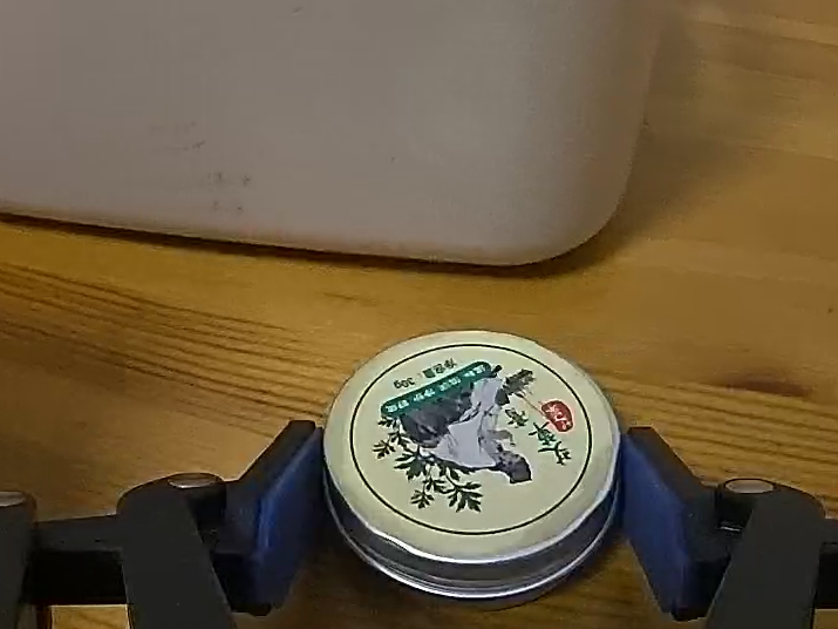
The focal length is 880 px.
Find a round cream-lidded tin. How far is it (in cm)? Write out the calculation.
Pixel: (471, 450)
Edge pixels: (325, 457), (616, 474)
Span in the image = sqrt((616 - 325)^2 + (474 - 457)^2) = 291 px
True span: about 4.5 cm
Depth = focal length * true span / span in the image = 880 * 4.5 / 291 = 13.6 cm
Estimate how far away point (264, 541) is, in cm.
10.0
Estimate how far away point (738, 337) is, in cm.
20.0
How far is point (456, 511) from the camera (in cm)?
12.5
